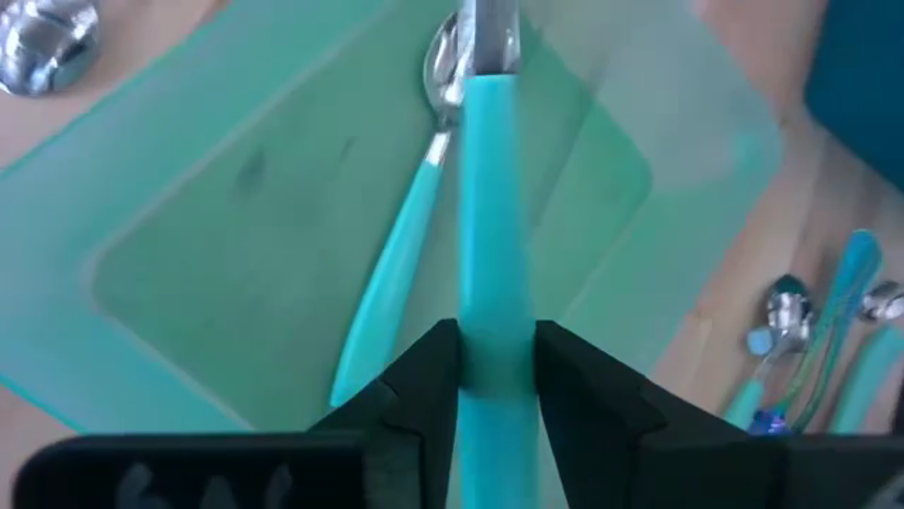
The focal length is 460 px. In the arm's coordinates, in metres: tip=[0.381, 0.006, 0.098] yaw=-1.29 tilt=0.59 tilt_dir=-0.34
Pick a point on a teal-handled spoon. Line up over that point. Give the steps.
Teal-handled spoon: at (488, 200)
Where the gripper would land: (498, 339)
Error right in the picture ≈ -0.005 m
Error up in the picture ≈ 0.033 m
Picture right, in the arm's axes = (cos(yaw), sin(yaw)) = (cos(-1.29), sin(-1.29)) = (0.277, -0.961)
Picture up, in the arm's axes = (-sin(yaw), cos(yaw)) = (0.961, 0.277)
Move = error right × picture right + error up × picture up = -0.005 × (0.277, -0.961) + 0.033 × (0.961, 0.277) = (0.030, 0.014) m
Goal = tip + move = (0.381, 0.006) + (0.030, 0.014) = (0.411, 0.020) m
Length of the move = √(0.030² + 0.014²) = 0.033 m
Lined up to begin with (within 0.02 m)? 0.033 ≥ 0.02, so no
